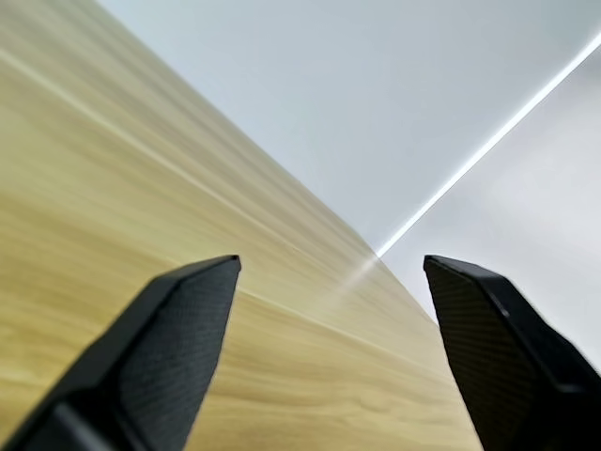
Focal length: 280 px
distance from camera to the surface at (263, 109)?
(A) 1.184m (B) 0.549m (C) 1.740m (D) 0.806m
B
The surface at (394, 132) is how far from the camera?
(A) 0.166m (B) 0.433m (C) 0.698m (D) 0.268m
C
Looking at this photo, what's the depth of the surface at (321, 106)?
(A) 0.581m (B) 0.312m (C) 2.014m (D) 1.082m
A
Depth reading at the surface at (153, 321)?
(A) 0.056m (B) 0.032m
A
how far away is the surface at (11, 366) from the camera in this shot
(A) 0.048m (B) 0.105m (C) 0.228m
B
